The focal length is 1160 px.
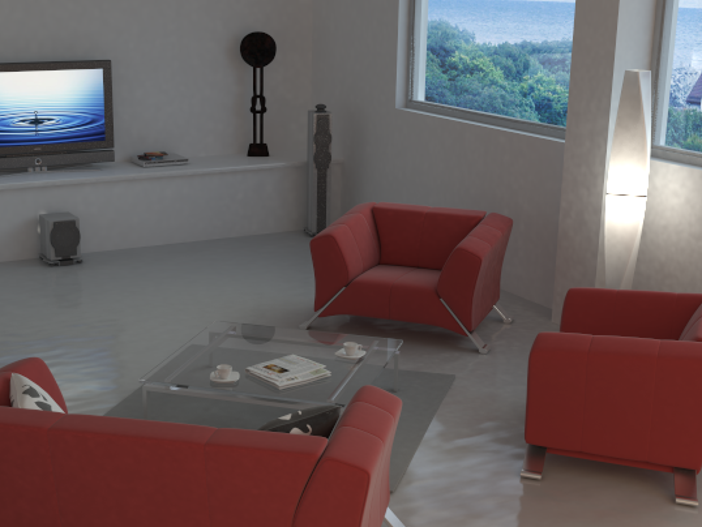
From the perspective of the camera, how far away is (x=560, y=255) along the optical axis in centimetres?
795

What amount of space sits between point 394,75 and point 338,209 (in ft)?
5.18

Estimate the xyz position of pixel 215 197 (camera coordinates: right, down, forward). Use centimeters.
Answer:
(-120, -58, 1023)

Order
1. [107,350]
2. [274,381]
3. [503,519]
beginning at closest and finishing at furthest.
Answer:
[503,519], [274,381], [107,350]

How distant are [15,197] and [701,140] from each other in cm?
530

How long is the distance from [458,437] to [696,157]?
2493 millimetres

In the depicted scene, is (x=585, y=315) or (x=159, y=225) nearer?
(x=585, y=315)

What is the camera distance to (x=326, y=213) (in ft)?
34.3

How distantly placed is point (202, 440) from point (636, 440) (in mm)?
2326

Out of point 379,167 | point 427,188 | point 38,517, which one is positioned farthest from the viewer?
point 379,167

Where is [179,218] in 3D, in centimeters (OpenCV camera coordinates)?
(-151, -39, 1010)

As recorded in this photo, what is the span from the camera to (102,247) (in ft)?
32.1

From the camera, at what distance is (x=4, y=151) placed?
9538mm

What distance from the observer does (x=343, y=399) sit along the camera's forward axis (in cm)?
572

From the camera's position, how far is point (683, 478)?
5411mm

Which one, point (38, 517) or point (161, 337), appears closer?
point (38, 517)

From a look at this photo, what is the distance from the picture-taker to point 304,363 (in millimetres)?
6140

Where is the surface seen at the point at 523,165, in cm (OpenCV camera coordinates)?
(125, -71, 850)

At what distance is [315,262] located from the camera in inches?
300

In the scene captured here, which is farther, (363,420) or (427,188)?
(427,188)

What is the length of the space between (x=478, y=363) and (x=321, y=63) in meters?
4.60

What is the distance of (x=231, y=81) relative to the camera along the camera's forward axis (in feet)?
35.1

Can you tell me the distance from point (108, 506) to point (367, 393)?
3.73 ft
